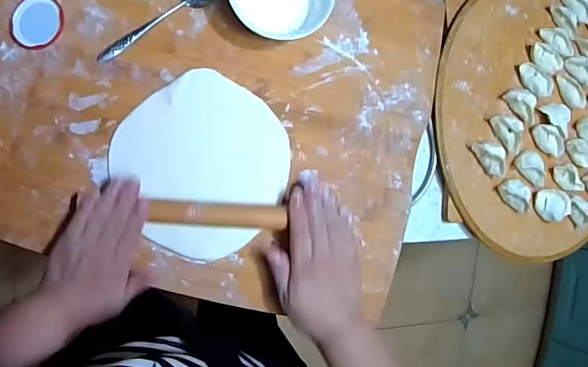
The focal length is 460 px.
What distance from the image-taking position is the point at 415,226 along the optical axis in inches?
23.19

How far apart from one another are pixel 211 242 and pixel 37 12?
1.094 feet

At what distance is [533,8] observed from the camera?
1.916 feet

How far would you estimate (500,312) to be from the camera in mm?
1575

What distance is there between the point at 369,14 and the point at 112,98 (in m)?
0.326

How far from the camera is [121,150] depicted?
47.6 centimetres

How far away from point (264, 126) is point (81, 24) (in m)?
0.241

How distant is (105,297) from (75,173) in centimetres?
14.6

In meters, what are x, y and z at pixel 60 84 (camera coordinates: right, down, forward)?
(-0.259, -0.106, 0.459)

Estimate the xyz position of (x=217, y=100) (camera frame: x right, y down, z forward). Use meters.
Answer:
(-0.084, -0.091, 0.497)

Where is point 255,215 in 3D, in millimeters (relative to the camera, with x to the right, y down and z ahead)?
(-40, 35, 497)

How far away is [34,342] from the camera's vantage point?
14.72 inches

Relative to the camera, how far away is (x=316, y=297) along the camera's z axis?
1.560 feet

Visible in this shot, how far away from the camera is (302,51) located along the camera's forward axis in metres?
0.522

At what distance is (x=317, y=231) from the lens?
1.603 feet

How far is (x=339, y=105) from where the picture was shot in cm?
53.3
